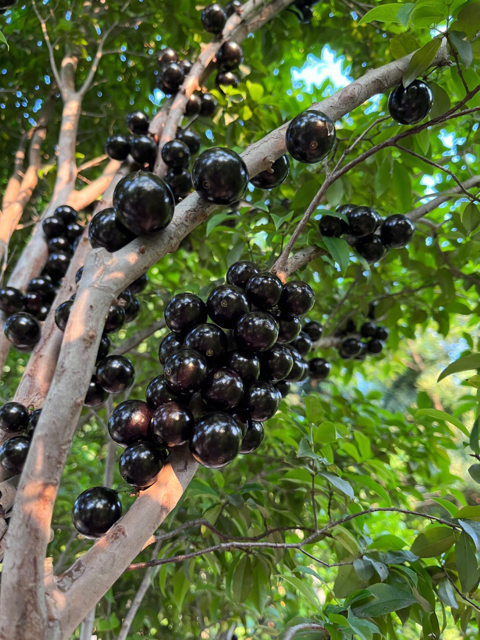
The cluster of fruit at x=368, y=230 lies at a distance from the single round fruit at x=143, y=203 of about 16 centimetres.
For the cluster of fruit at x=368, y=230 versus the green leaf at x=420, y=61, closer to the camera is the green leaf.
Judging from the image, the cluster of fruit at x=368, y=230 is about 6 centimetres long.
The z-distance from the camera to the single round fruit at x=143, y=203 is 24 centimetres.
